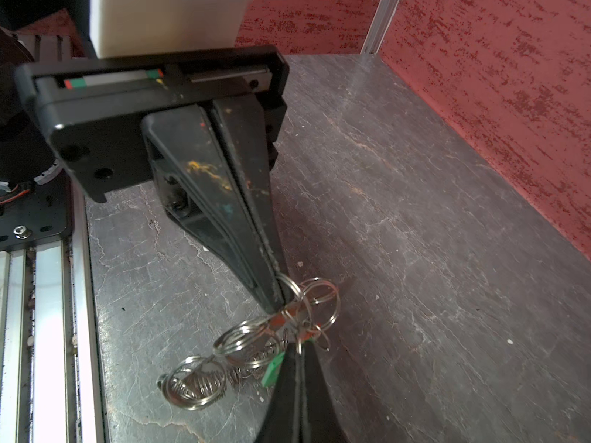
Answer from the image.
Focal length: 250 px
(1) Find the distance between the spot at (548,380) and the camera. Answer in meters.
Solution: Approximately 0.307 meters.
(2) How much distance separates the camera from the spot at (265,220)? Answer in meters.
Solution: I'd say 0.098 meters.
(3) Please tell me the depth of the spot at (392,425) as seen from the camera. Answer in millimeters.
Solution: I'd say 247 millimeters.
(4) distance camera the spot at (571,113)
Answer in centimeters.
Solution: Around 42.9 centimeters.
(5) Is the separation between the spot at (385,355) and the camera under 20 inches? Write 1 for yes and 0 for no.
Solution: 1
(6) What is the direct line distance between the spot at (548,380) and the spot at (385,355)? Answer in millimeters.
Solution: Best guess: 215 millimeters.
